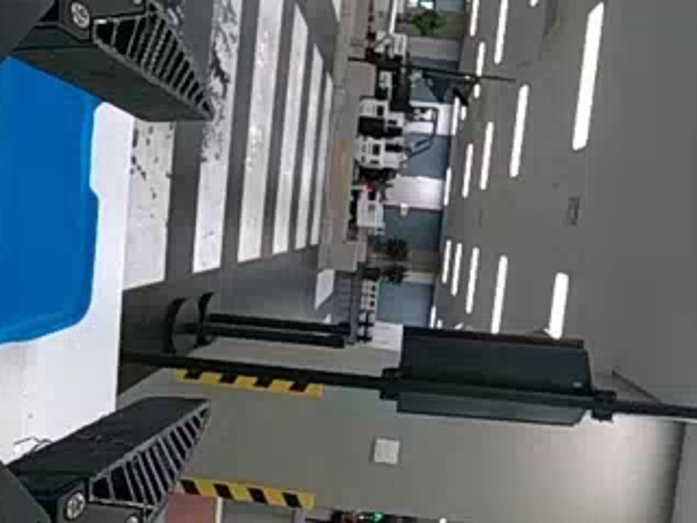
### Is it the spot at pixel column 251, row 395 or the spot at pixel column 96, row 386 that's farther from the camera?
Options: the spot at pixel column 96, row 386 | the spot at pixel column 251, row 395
the spot at pixel column 251, row 395

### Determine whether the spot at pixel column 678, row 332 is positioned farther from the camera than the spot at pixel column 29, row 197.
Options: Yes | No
Yes

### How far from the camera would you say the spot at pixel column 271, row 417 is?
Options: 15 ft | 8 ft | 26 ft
8 ft

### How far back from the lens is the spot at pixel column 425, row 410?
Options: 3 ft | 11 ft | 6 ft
6 ft

